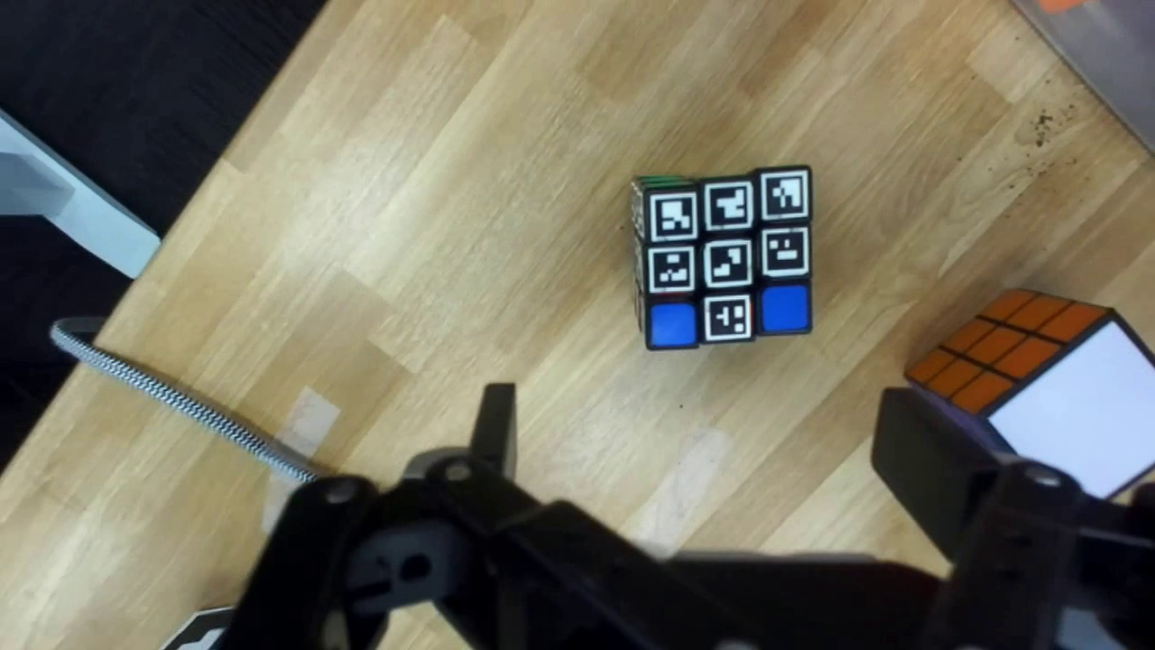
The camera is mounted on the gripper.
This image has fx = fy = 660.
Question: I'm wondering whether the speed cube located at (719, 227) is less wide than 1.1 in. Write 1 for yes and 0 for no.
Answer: 0

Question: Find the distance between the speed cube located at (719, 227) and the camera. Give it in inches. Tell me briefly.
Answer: Maybe 8.5 in.

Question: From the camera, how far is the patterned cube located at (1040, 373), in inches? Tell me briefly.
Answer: 8.9 in from the camera.

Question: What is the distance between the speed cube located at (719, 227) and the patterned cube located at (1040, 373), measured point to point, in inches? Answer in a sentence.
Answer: I'd say 4.8 in.

